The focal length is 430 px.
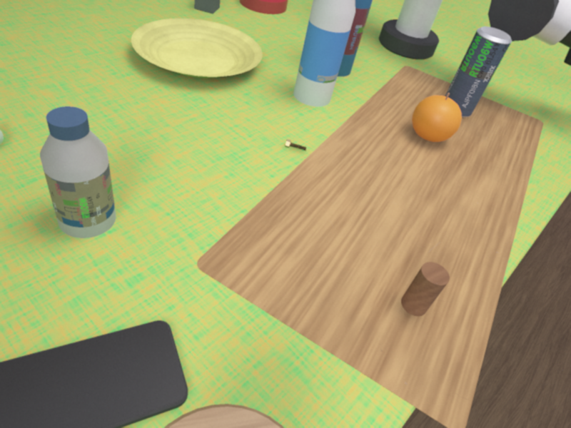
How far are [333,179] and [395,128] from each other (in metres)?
0.18

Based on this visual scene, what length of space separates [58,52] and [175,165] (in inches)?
12.14

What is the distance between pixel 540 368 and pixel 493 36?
47.39 inches

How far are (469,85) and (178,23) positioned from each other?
1.623 ft

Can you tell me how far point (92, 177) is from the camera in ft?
1.20

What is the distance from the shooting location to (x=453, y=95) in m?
0.70

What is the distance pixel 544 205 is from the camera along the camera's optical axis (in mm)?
581

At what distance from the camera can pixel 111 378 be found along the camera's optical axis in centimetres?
31.2

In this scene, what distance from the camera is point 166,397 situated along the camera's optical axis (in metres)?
0.31

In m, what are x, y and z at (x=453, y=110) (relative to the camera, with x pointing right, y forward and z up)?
(0.236, 0.602, 0.145)

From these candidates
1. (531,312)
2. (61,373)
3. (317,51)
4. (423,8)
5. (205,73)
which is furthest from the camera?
(531,312)

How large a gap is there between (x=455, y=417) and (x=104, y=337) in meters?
0.29

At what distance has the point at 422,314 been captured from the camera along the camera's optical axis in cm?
40.9

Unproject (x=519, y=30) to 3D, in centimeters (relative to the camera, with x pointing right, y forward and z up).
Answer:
(36.5, 66.8, 28.6)

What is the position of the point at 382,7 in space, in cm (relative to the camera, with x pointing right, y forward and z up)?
(24.3, 106.7, 51.5)

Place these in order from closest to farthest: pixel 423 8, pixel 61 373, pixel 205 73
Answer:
1. pixel 61 373
2. pixel 205 73
3. pixel 423 8

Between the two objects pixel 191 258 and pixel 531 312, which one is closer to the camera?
pixel 191 258

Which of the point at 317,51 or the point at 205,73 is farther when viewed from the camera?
the point at 205,73

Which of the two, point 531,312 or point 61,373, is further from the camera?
point 531,312

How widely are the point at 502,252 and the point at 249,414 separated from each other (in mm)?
412

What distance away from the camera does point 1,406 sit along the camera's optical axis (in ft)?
0.94

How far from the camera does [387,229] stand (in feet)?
1.61

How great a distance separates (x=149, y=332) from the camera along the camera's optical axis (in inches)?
13.45
